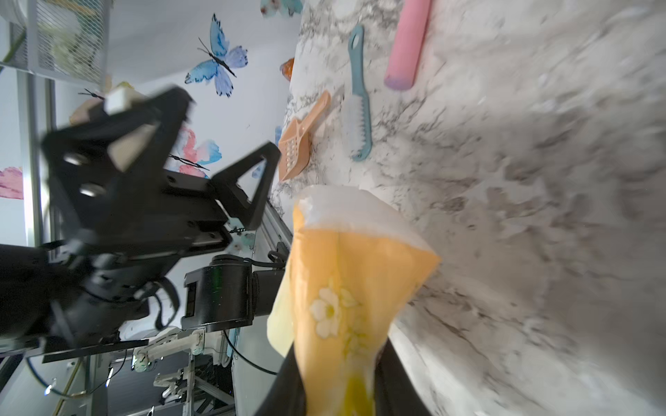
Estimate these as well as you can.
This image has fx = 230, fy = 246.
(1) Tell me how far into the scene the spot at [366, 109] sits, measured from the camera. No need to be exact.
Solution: 26 centimeters
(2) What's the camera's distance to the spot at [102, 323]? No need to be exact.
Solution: 17 centimeters
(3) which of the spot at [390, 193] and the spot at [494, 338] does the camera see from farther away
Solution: the spot at [390, 193]
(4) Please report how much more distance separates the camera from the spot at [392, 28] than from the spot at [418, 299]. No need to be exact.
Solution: 5 centimeters
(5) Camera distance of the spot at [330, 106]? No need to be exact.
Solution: 34 centimeters
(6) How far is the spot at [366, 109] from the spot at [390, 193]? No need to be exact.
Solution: 10 centimeters
